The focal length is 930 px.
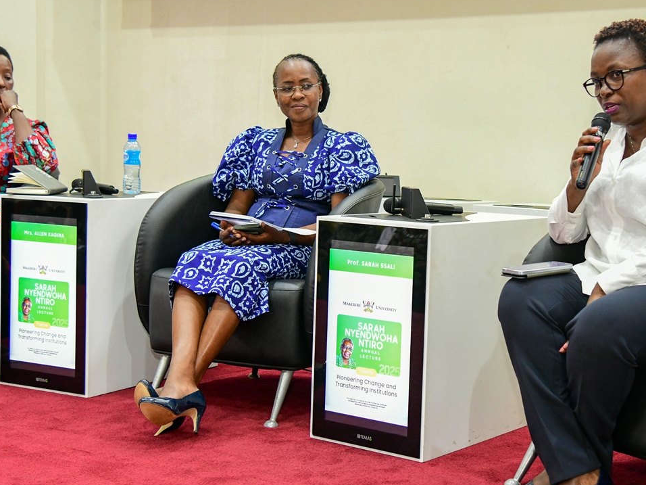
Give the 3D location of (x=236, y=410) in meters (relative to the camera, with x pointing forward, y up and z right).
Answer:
(3.18, -0.57, -0.29)

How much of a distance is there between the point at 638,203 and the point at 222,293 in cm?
127

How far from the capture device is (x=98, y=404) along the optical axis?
326 cm

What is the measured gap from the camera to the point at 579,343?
2084 mm

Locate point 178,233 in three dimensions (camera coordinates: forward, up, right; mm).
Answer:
(3325, 31, -508)

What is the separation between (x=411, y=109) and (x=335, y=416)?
152 centimetres

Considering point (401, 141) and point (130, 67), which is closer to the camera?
point (401, 141)

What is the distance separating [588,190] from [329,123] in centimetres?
184

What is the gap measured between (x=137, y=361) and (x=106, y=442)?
2.45 feet

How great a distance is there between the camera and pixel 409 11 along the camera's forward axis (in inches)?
149

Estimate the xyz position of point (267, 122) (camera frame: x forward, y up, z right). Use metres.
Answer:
(4.29, 0.55, -0.25)

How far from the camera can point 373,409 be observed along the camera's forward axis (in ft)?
8.92

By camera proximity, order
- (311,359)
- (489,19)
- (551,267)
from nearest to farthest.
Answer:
1. (551,267)
2. (311,359)
3. (489,19)

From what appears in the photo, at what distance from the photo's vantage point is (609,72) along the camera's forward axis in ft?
7.54

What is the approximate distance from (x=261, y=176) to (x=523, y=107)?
104cm

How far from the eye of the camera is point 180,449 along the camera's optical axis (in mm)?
2741

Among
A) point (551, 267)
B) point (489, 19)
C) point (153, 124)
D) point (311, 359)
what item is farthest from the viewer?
point (153, 124)

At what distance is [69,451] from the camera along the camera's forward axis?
271cm

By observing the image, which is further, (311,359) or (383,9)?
(383,9)

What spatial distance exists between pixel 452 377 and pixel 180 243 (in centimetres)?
115

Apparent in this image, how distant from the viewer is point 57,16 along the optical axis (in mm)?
4835

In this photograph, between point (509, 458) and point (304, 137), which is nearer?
point (509, 458)

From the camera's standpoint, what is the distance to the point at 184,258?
306cm
